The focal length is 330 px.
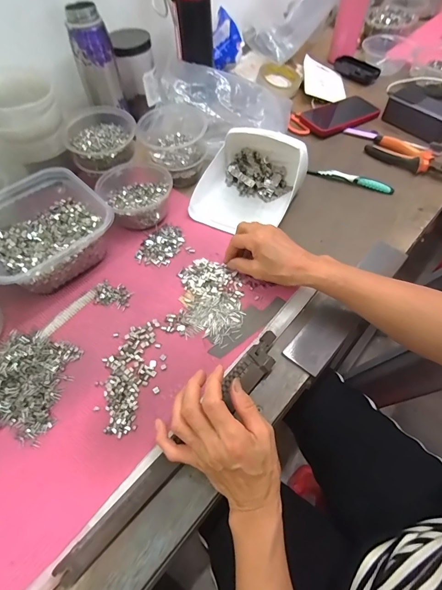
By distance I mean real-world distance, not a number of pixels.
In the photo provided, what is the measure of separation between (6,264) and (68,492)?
0.307 meters

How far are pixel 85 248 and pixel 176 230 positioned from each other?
139mm

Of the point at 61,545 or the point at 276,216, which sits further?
the point at 276,216

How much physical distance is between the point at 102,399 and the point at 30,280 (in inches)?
7.01

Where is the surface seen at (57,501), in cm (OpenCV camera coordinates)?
(-16.5, 20.7, 33.6)

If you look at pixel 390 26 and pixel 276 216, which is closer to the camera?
pixel 276 216

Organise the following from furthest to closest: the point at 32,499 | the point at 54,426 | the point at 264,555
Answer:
the point at 54,426 → the point at 32,499 → the point at 264,555

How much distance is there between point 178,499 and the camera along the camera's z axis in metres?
0.345

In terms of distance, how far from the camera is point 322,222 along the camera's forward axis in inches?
22.06

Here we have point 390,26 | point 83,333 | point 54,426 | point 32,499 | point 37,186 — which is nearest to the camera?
point 32,499

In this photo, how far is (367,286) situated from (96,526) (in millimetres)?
376

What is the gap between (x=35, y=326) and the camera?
0.442 m

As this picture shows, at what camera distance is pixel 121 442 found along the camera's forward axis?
0.362m

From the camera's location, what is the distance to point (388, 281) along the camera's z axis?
1.300ft

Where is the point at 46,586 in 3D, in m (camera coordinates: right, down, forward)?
(-0.156, 0.260, 0.298)

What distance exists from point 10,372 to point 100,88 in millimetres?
491

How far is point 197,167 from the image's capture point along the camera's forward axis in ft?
1.928

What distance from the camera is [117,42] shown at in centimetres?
60.9

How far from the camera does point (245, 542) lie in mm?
314

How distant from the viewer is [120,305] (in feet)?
1.492

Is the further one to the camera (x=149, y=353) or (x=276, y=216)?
(x=276, y=216)

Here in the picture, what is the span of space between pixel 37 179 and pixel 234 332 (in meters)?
0.368

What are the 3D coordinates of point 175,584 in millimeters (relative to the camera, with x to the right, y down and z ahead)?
(-113, 718, 829)
